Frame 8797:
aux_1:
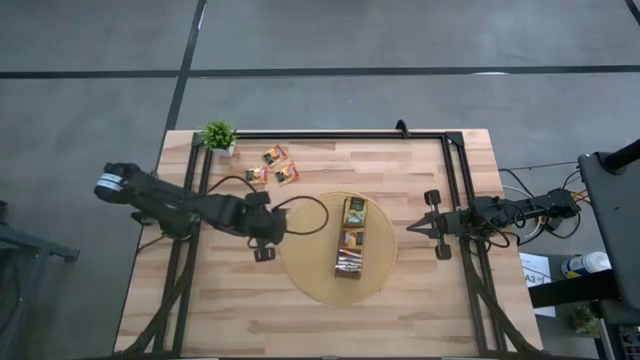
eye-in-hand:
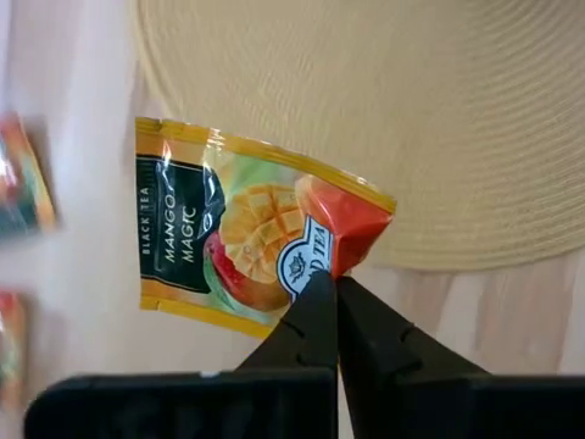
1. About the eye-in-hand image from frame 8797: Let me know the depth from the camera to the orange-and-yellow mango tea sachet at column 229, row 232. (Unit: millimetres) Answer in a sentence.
The scene depth at the orange-and-yellow mango tea sachet at column 229, row 232 is 115 millimeters.
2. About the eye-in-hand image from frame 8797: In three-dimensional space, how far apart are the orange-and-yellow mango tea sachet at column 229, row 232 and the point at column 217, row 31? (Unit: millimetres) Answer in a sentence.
In the real scene, the orange-and-yellow mango tea sachet at column 229, row 232 and the point at column 217, row 31 are separated by 212 millimeters, point to point.
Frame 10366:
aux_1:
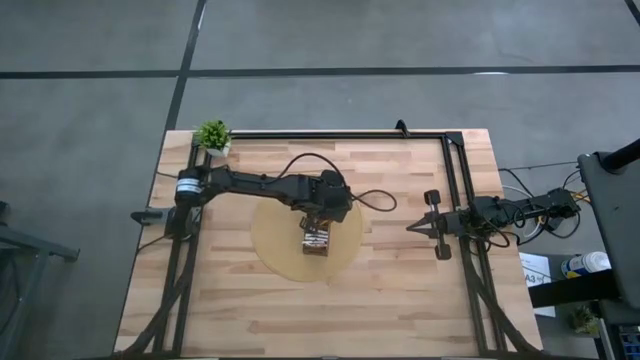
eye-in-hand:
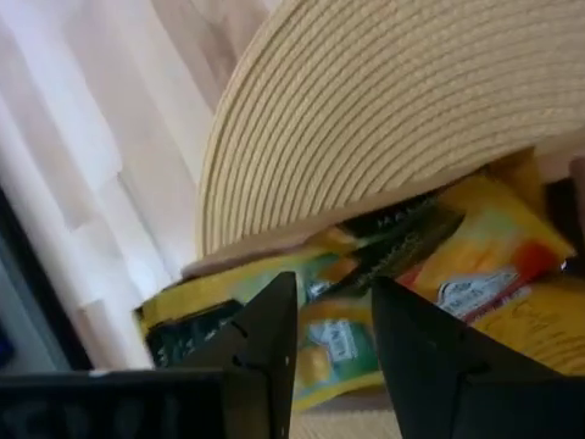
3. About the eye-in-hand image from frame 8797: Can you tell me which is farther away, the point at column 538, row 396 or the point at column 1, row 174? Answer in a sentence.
From the camera's viewpoint, the farther of the point at column 538, row 396 and the point at column 1, row 174 is the point at column 1, row 174.
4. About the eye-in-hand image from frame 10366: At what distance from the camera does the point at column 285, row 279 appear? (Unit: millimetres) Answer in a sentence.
The depth of the point at column 285, row 279 is 100 millimeters.
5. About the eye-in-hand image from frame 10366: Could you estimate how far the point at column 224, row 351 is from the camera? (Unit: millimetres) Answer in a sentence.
The camera is separated from the point at column 224, row 351 by 64 millimeters.
